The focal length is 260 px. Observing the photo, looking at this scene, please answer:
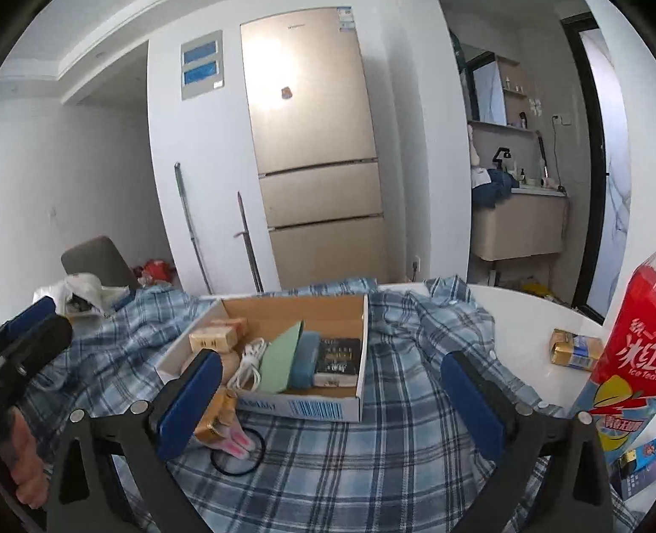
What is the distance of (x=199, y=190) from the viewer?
1.571 metres

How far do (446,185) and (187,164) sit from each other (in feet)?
5.277

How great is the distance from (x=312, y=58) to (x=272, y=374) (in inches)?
46.99

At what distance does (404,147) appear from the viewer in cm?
140.6

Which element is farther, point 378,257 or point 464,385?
point 378,257

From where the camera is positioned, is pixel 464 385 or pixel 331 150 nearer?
pixel 464 385

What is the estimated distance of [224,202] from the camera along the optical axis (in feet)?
5.268

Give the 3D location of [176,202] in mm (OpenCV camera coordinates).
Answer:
(-1072, -464, 1595)

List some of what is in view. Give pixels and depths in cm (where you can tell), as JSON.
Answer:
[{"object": "red bottle", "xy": [640, 345]}, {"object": "round table", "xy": [526, 306], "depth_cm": 33.9}, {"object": "plaid shirt", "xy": [373, 452], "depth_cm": 18.2}, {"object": "cardboard box", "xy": [305, 407], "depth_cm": 21.3}]

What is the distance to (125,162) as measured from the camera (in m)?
2.363

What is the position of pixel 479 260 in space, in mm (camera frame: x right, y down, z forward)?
(1102, -55, 1674)

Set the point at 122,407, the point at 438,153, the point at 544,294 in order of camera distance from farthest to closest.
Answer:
the point at 544,294 > the point at 438,153 > the point at 122,407

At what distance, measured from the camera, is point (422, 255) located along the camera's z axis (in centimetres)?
142.2

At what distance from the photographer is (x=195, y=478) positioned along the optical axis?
15.5cm

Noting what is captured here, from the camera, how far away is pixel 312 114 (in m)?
0.975

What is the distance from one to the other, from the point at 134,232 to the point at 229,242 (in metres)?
1.965

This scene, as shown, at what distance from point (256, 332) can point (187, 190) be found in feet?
5.261

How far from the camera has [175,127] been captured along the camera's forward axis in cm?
139.7
